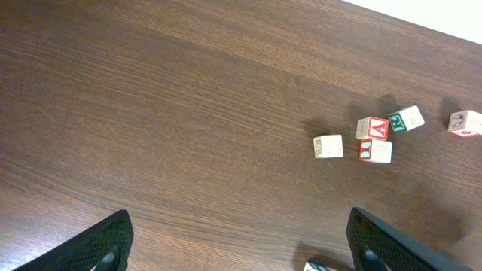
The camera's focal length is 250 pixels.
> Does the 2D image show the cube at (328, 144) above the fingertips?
yes
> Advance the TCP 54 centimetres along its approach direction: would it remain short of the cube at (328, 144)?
no
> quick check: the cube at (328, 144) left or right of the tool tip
right
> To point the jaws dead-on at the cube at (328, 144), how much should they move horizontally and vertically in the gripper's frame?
right by 12.2 centimetres, down by 8.8 centimetres
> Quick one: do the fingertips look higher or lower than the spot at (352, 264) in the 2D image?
higher
